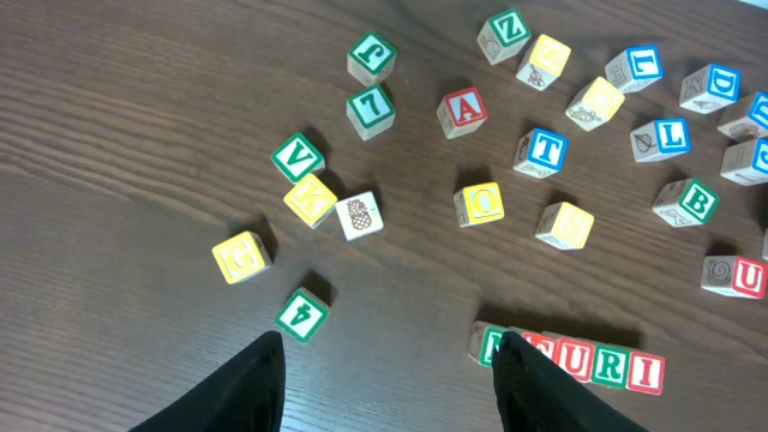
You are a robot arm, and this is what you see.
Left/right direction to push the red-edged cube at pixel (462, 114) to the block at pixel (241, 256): left.
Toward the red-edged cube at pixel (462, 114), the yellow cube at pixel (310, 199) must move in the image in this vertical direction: up.
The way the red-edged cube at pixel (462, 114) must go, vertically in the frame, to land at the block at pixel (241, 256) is down.
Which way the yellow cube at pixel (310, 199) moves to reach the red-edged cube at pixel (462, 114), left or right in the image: right.
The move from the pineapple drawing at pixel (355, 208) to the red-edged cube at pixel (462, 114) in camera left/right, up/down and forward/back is 86 mm to the right, 77 mm up and 18 mm forward.
